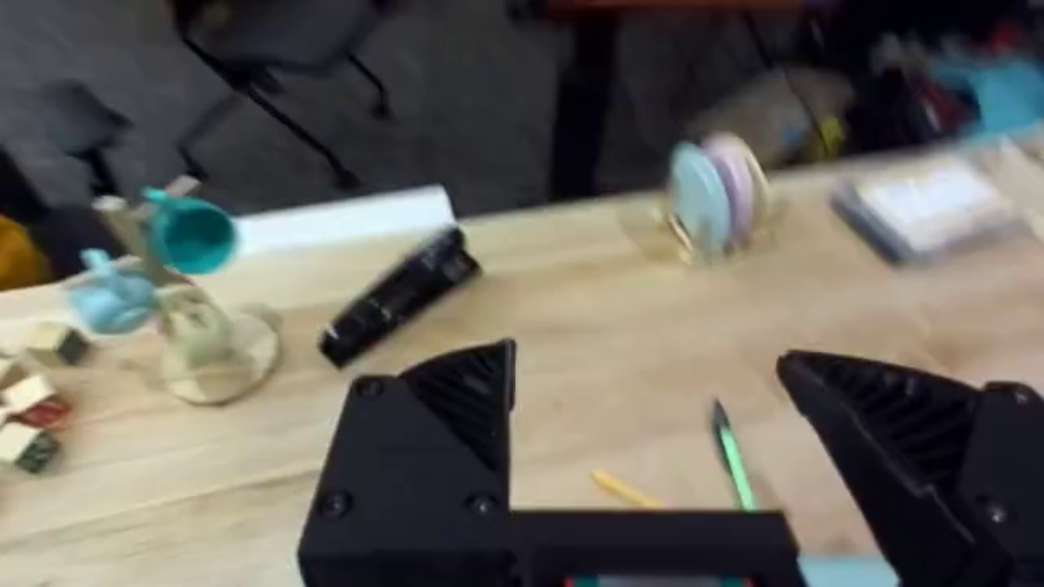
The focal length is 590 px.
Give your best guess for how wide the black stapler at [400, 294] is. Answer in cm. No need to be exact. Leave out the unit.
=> 5
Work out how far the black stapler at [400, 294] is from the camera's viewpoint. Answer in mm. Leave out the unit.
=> 588
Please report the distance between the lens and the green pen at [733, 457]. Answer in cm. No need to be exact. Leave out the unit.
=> 51
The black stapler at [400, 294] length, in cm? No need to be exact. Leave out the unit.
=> 18
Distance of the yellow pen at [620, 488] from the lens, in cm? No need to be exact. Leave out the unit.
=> 49
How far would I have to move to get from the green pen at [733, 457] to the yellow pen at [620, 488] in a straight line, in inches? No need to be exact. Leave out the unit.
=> 4
